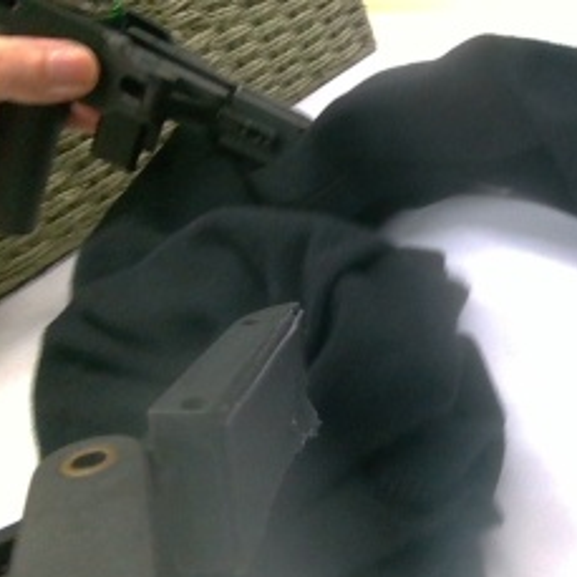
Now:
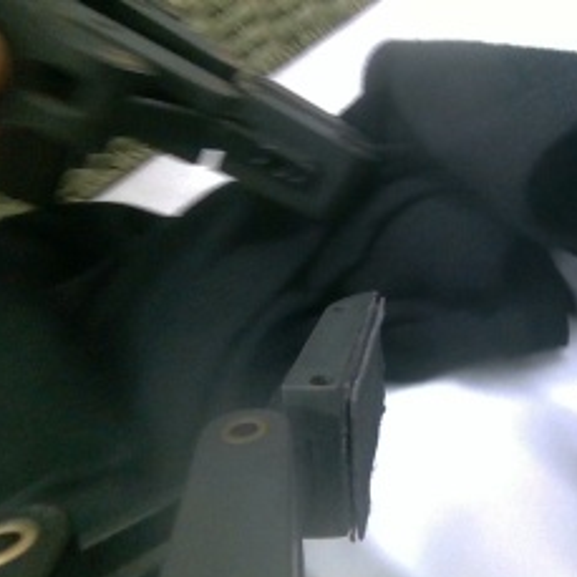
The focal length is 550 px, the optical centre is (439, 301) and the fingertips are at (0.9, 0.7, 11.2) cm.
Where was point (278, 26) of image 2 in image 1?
[310, 66]
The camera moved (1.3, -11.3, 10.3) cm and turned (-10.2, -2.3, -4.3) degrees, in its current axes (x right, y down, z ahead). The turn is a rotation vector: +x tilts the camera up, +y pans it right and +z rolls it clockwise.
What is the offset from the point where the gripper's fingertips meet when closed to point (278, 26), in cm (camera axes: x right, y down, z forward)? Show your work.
Same point in image 1: (310, 66)
Lens distortion: small
Corrected for the turn = (310, 66) rotated by (10.2, 2.3, 4.3) degrees = (345, -67)
Shift in y = -67 - 26 = -93 px
Pixels from centre = -67 - 301 = -368 px
Depth = (focal length * move down - pixels from centre * move ahead) / shift = (550 * (-11.3) - (-368) * 10.3) / (-93) = (-6215 - (-3790.4)) / (-93) = -2424.6 / (-93) = 26.1 cm
Right of the camera: about -7.7 cm
Down from the camera: about -13.2 cm
From the fingertips = (right, down, depth) - fingertips = (-7.7, -13.2, 26.1) - (0.9, 0.7, 11.2) = (-8.6, -13.9, 14.9) cm
Would the fingertips close on that exact spot? no
